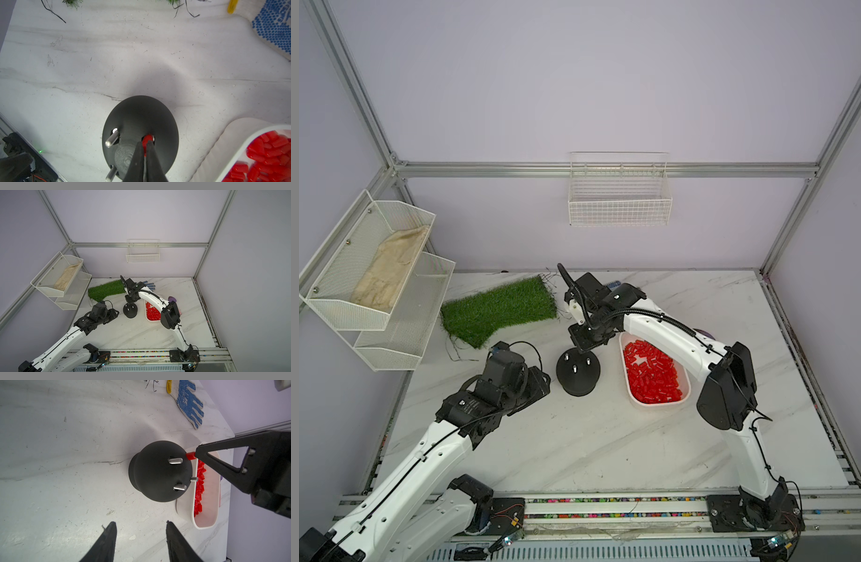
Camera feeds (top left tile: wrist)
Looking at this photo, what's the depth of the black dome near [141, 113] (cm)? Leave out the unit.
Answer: 12.7
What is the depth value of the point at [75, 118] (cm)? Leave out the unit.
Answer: 26.8
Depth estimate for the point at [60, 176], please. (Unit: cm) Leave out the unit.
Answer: 29.2
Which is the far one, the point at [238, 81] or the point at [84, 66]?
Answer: point at [84, 66]
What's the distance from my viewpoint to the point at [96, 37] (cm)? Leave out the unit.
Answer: 24.1
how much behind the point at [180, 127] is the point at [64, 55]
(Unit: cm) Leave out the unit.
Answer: 4.9
